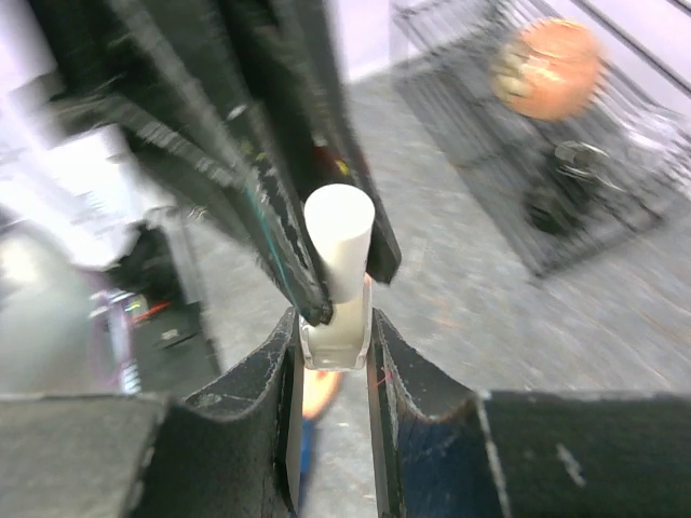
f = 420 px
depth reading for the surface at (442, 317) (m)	0.573
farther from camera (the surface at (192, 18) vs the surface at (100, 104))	surface at (100, 104)
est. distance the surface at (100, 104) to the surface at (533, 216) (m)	0.591
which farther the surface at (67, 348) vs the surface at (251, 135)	surface at (67, 348)
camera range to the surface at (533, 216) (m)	0.597
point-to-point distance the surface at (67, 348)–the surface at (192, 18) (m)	0.694
